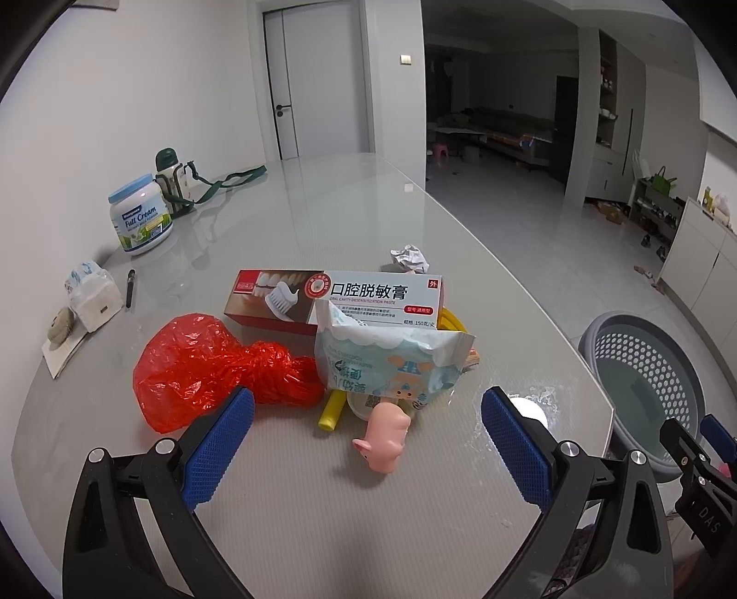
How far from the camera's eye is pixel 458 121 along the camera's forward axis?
5.214 m

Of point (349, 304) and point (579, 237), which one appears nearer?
point (349, 304)

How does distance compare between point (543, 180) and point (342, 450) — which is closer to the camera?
point (342, 450)

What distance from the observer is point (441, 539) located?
5.34 inches

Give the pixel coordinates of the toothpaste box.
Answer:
(336, 300)

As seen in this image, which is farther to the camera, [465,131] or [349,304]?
[465,131]

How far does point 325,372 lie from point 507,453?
0.147 m

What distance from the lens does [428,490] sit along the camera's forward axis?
16.3 cm

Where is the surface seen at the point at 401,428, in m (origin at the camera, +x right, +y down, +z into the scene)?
(0.021, 0.077, 0.169)

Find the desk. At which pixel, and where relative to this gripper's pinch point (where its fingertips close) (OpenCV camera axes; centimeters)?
(323, 208), offset (-9.1, -23.5, 40.3)

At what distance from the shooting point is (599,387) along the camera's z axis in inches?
7.95

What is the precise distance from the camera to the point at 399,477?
17.3cm

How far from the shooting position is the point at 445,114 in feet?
18.086

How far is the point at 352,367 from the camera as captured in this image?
184 mm

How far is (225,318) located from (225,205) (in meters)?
0.464

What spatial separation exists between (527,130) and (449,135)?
4.704ft

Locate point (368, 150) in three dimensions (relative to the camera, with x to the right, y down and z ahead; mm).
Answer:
(-5, -1390, 2209)

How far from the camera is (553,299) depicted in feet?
4.524

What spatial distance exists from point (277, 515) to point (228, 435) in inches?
4.84
